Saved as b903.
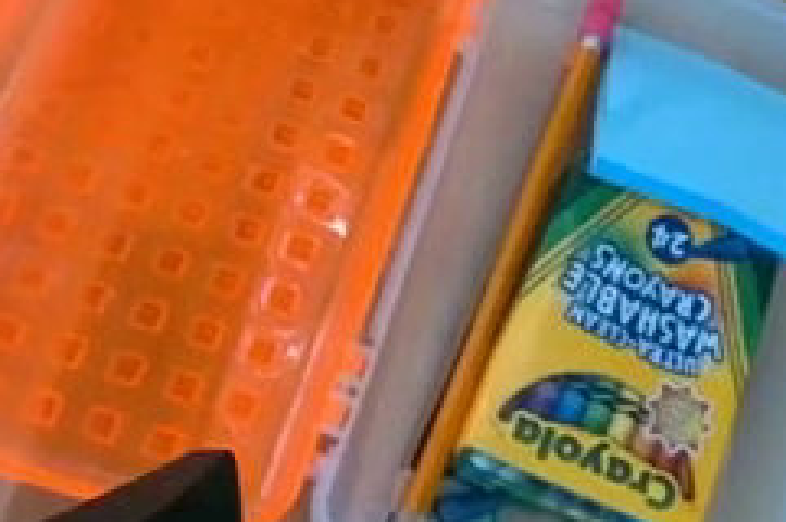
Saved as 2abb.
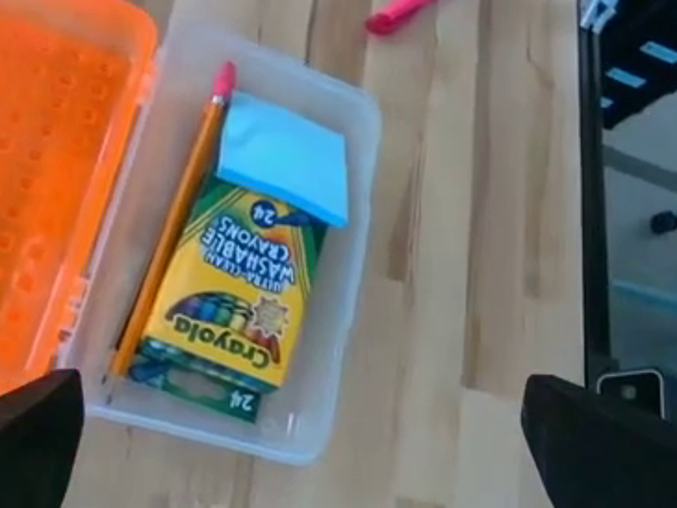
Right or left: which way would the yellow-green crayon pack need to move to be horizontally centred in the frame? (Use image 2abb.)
right
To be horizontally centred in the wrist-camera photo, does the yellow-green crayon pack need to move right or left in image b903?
left
